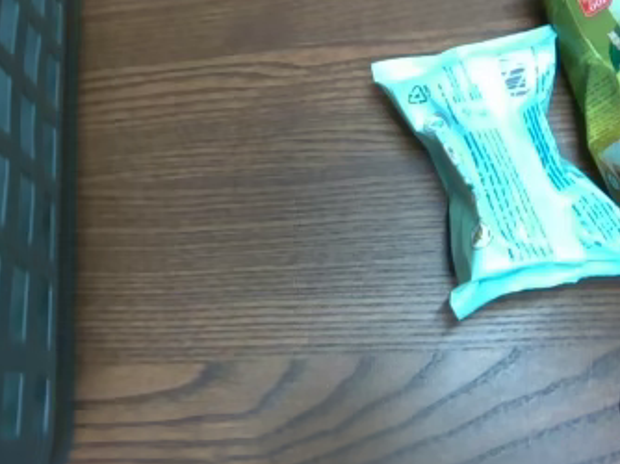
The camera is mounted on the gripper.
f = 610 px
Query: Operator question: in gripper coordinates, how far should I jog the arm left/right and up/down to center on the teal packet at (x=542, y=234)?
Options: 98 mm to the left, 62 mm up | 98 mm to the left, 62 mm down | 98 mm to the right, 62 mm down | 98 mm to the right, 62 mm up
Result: 98 mm to the right, 62 mm down
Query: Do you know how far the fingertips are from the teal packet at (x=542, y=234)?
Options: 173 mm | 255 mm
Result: 173 mm
